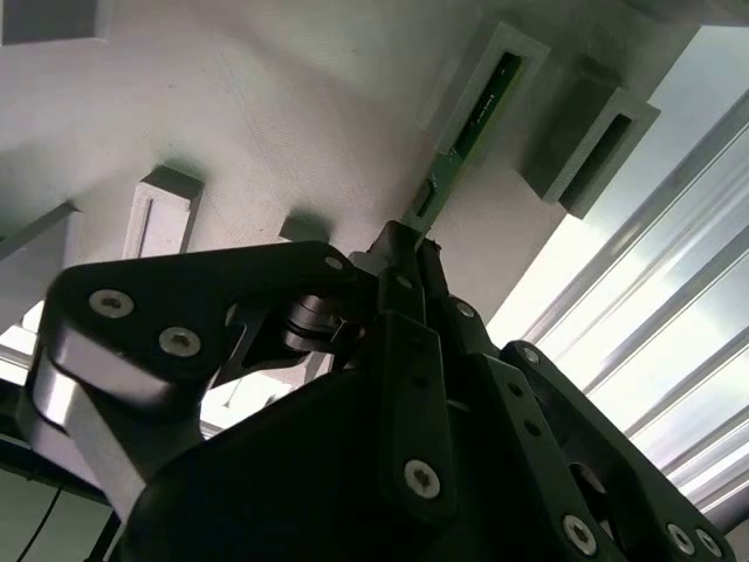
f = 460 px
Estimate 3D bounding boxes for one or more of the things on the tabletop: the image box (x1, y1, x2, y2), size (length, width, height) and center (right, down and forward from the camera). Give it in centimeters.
gray slotted block: [427, 16, 550, 153], [3.8, 1.4, 2.2], [3.0, -5.2, 13.1] cm
gray slotted block: [521, 76, 660, 218], [3.5, 1.7, 2.2], [6.2, -4.1, 13.9] cm

